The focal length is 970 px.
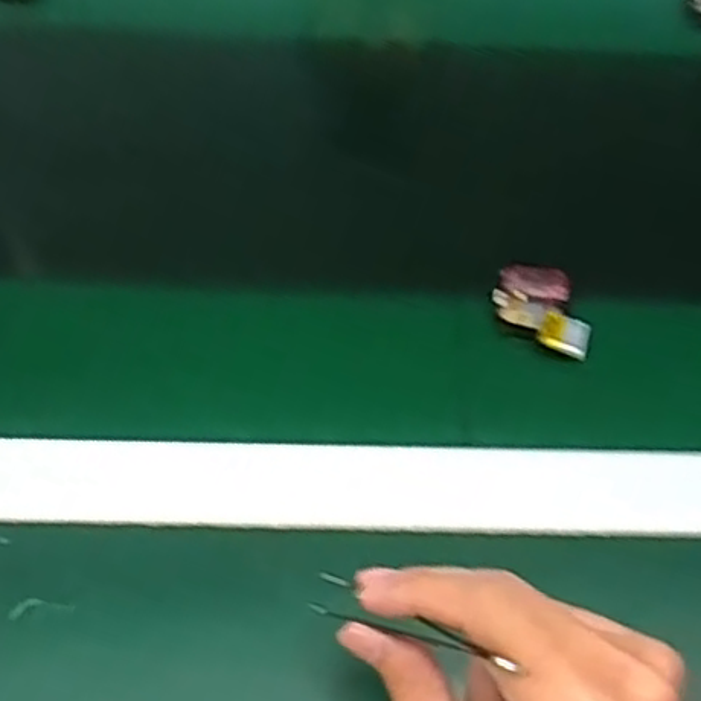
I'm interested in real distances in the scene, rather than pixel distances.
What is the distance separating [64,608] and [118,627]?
0.023m

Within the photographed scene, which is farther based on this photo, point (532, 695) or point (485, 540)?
point (485, 540)

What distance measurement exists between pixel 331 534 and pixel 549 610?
14.0cm

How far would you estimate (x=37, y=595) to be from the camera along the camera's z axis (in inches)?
15.60

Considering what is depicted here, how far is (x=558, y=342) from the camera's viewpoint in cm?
47.0

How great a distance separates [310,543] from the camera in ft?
1.363

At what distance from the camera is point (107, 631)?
1.291 ft

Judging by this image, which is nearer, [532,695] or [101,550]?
[532,695]

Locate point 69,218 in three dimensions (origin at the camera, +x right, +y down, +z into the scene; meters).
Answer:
(-0.228, -0.106, 0.803)

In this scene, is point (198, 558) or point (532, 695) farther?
point (198, 558)

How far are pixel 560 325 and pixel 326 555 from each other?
163 millimetres

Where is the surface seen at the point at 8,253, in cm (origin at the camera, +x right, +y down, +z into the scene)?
(-27.6, -7.7, 80.0)

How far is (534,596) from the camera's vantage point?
0.988 ft

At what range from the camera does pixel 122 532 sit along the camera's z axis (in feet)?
1.357

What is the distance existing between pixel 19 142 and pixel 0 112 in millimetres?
26

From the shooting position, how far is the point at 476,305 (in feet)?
1.581

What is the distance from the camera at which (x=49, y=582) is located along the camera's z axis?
0.400 m

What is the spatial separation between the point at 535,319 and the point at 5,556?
0.269 meters

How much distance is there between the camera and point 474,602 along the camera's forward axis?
0.287 m

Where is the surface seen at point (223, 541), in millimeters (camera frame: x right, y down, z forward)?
(-55, 82, 415)

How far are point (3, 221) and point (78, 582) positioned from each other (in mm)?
464
